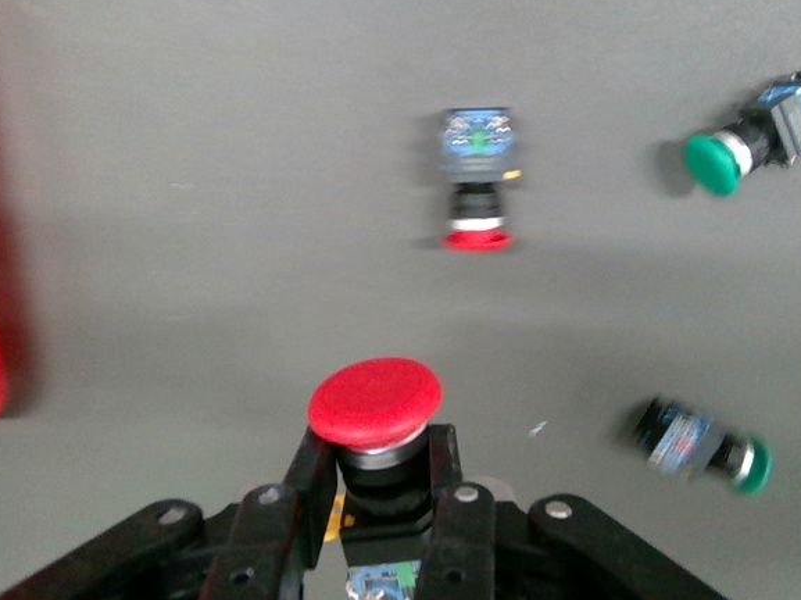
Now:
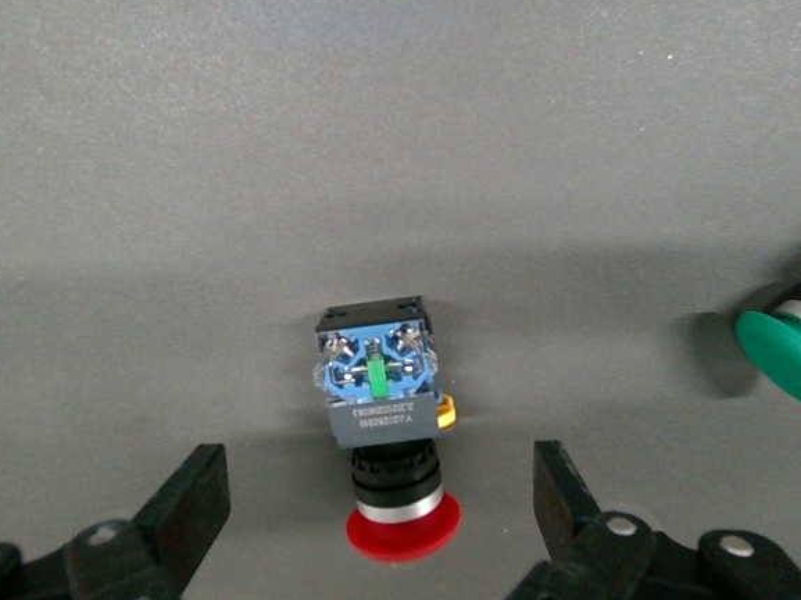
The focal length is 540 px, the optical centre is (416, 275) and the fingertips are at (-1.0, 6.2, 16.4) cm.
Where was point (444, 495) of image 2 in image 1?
[503, 223]
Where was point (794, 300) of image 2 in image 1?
[721, 131]
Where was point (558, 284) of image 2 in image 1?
[584, 111]
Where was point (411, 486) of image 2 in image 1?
[485, 209]
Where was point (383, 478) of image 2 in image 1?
[470, 202]
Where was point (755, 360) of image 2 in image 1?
[691, 166]
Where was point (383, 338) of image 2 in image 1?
[484, 120]
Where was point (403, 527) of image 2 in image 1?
[477, 233]
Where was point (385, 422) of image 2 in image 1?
[476, 168]
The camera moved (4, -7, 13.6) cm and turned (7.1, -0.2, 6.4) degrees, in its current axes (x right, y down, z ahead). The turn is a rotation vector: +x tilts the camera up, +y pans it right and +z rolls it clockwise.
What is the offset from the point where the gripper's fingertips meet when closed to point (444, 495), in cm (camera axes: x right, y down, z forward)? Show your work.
Same point in image 1: (503, 223)
Lens distortion: small
Without the rotation = (503, 223) rotated by (-7.1, 0.2, -6.4) degrees = (502, 281)
Disparity in y = 281 - 495 = -214 px
Pixels from centre = 281 - 275 = 6 px
Depth = (focal length * move down - pixels from centre * move ahead) / disparity = (540 * (-7) - 6 * 13.6) / (-214) = (-3780 - 81.6) / (-214) = -3861.6 / (-214) = 18.0 cm
Right of the camera = (x - centre x) * depth / focal length = (444 - 416) * 18.0 / 540 = 0.9 cm
Down from the camera = (y - centre y) * depth / focal length = (495 - 275) * 18.0 / 540 = 7.3 cm
Offset = (right, down, depth) - fingertips = (0.9, 7.3, 18.0) - (-1.0, 6.2, 16.4) = (1.9, 1.1, 1.6) cm
Between the fingers? maybe
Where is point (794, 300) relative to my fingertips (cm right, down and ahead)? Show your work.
Same point in image 1: (721, 131)
Lens distortion: small
Without the rotation = (721, 131) rotated by (-7.1, 0.2, -6.4) degrees = (701, 168)
Disparity in y = 168 - 300 = -132 px
Pixels from centre = 168 - 275 = -107 px
Depth = (focal length * move down - pixels from centre * move ahead) / disparity = (540 * (-7) - (-107) * 13.6) / (-132) = (-3780 - (-1455.2)) / (-132) = -2324.8 / (-132) = 17.6 cm
Right of the camera: about 12.5 cm
Down from the camera: about 0.8 cm
Offset = (right, down, depth) - fingertips = (12.5, 0.8, 17.6) - (-1.0, 6.2, 16.4) = (13.5, -5.4, 1.2) cm
Between the fingers? no
